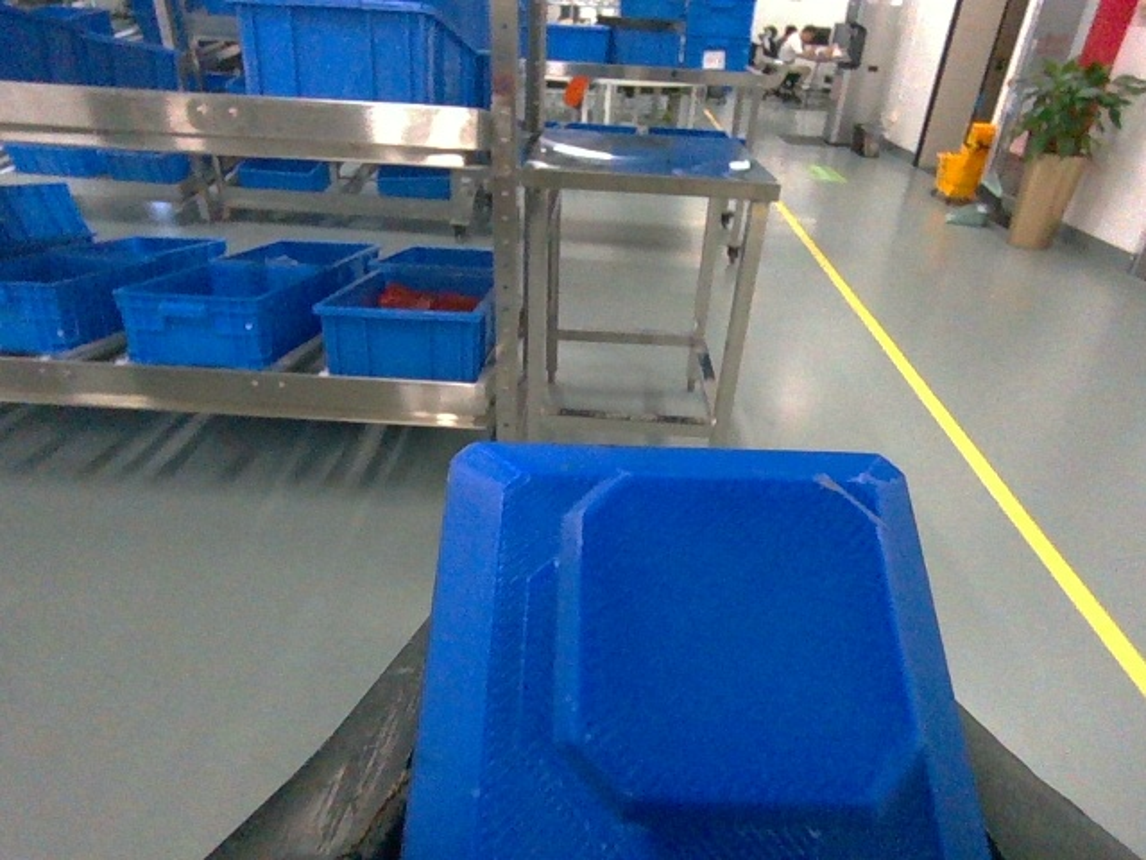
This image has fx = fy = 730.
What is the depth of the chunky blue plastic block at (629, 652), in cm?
6.6
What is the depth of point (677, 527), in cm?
6.6
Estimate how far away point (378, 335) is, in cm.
155.7
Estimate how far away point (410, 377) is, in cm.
159.7
